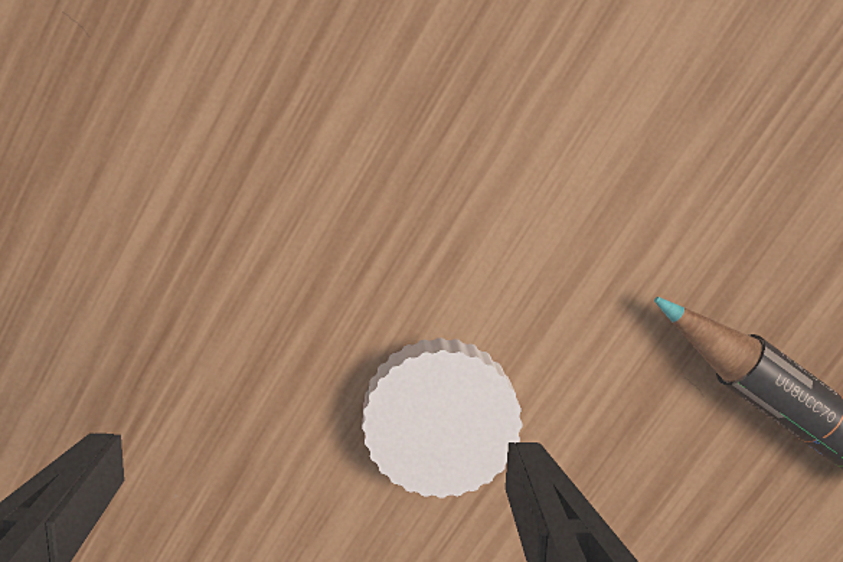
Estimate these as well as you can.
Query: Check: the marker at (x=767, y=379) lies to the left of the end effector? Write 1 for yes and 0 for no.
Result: 0
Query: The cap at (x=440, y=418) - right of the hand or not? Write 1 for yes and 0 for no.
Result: 1
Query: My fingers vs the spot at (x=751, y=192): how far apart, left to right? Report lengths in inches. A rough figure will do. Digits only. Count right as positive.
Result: 5
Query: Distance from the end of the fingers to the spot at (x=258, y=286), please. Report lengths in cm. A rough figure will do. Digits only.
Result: 12
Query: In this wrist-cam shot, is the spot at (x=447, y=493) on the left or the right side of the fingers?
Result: right
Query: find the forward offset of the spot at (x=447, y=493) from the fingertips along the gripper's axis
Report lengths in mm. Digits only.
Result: 105
